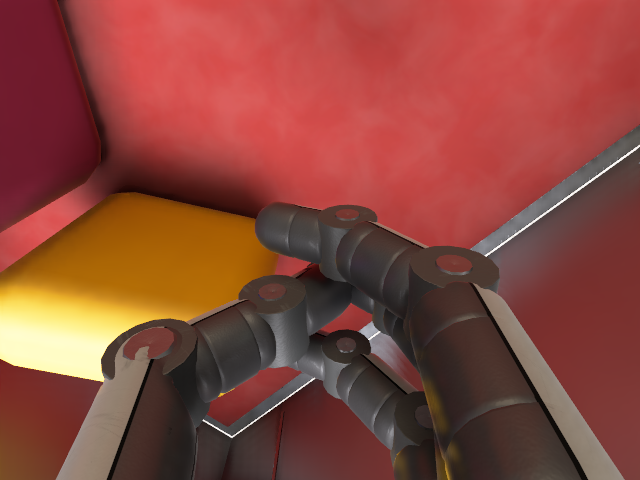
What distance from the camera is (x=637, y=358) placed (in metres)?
0.226

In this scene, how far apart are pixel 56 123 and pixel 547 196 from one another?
407mm

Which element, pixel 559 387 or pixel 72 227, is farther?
pixel 72 227

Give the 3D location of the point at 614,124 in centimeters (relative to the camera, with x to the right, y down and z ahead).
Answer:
(24.2, -9.5, 31.4)

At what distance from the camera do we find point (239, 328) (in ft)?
0.318

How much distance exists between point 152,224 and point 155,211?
0.074 feet

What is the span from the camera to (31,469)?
14.11 inches

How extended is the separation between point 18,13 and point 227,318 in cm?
26.9

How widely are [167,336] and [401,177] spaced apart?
28.5cm

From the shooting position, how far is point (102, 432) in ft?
0.225

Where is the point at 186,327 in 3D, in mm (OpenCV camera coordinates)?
(-33, 22, 95)

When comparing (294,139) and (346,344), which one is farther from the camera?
(294,139)

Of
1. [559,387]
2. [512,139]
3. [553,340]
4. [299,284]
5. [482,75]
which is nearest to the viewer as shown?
[559,387]

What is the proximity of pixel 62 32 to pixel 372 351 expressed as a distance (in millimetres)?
396

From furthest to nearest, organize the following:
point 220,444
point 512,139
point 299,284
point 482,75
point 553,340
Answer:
point 220,444 → point 512,139 → point 482,75 → point 553,340 → point 299,284

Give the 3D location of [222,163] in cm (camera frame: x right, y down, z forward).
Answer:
(-8.7, -6.8, 34.1)

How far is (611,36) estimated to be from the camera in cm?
28.5

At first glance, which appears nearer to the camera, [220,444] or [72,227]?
[72,227]

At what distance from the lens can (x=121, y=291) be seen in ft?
0.755

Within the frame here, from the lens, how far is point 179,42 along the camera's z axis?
0.973 ft

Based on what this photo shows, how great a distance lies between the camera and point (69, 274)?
0.231m

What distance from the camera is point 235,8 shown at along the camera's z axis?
285 mm

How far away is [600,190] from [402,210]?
0.551 ft
